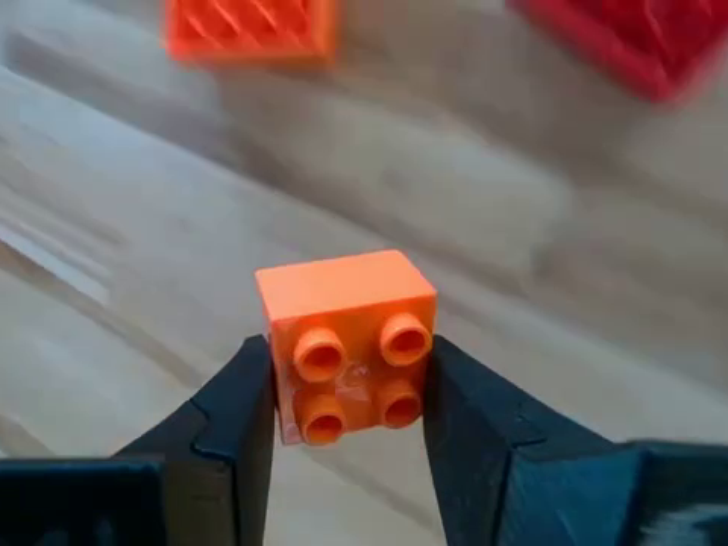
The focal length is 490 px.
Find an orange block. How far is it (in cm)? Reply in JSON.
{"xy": [349, 305], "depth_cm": 9.0}
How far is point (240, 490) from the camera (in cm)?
7.0
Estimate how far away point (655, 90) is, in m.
0.140
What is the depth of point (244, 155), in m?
0.209
